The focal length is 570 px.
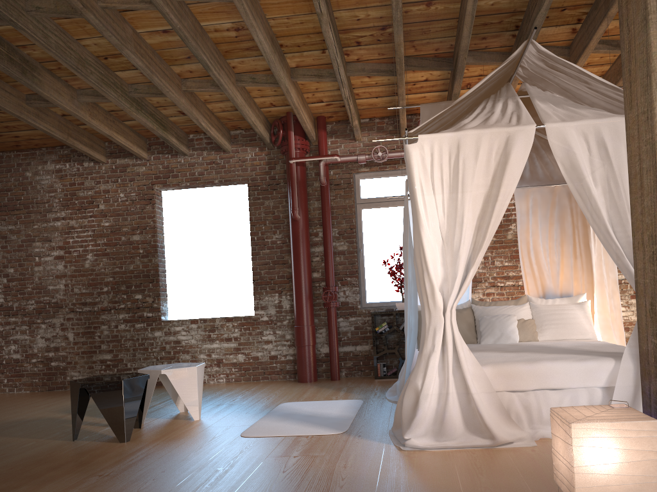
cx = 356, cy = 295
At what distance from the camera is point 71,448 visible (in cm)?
432

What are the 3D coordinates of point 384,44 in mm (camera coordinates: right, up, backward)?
(261, 2433, -5491)

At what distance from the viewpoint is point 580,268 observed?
5.93 meters

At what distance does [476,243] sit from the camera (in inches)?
153

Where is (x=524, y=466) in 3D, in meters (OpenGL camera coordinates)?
(0.96, -0.97, -3.21)

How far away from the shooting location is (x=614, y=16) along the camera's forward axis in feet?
17.1

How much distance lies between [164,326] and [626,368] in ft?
19.3

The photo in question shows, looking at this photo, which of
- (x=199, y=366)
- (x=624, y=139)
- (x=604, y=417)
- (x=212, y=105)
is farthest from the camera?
(x=212, y=105)

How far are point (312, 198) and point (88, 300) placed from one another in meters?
3.38

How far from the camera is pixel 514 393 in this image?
3.91 meters

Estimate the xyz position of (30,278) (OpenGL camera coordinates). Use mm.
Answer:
(-4525, 230, -7848)

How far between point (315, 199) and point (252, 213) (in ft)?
2.87

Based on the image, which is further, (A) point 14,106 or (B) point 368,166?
(B) point 368,166

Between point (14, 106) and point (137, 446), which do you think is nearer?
point (137, 446)

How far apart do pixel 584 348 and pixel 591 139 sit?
5.63ft

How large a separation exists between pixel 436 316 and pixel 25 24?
3917 millimetres

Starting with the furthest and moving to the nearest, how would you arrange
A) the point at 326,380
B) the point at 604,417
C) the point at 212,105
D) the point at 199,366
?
the point at 326,380, the point at 212,105, the point at 199,366, the point at 604,417

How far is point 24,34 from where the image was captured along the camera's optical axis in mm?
4493

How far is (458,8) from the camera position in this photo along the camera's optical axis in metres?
4.93

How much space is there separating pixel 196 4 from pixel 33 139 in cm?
411

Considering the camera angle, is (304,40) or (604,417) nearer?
(604,417)

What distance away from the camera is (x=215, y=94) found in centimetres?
641

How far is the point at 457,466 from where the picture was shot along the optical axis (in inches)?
129
